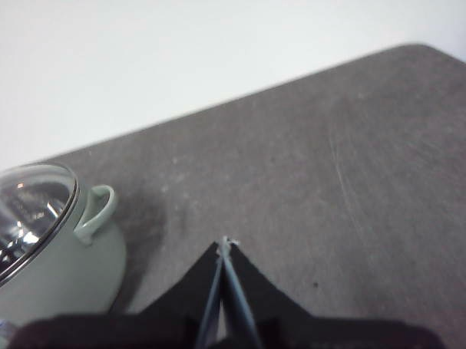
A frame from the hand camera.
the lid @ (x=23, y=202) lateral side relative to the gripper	left
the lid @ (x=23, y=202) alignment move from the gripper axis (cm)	left by 25.1; down by 10.6
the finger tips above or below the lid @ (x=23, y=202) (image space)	below
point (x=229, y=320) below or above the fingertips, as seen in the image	below
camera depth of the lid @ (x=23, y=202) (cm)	43.0
